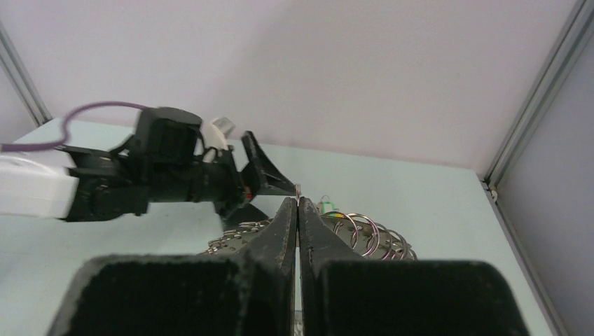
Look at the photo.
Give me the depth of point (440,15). 529 mm
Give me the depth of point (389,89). 627 mm
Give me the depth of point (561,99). 528 mm
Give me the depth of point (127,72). 711 mm
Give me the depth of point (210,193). 410 mm
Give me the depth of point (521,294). 455 mm
